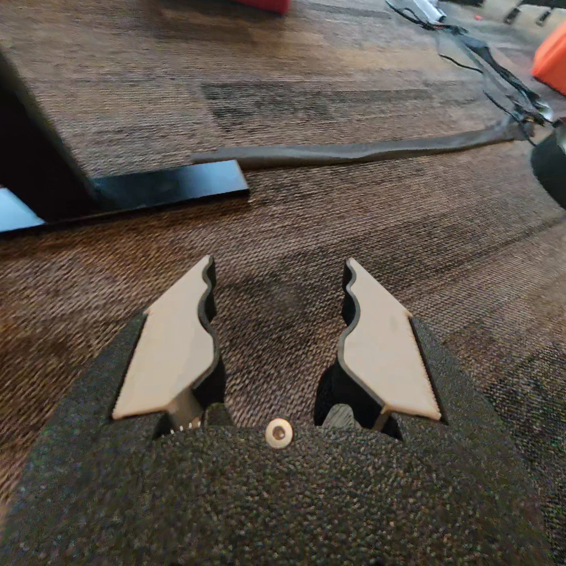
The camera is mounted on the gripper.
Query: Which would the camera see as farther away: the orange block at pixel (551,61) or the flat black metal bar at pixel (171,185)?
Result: orange block
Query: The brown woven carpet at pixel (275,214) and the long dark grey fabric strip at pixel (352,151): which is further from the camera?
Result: long dark grey fabric strip
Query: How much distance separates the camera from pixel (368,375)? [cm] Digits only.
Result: 6.9
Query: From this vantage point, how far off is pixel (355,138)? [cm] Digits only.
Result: 62.6
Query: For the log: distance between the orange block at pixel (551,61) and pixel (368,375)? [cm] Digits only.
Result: 178.9
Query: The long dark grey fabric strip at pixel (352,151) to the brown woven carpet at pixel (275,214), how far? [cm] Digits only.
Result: 30.0
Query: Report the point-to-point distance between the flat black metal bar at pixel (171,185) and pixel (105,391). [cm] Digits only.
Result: 42.6
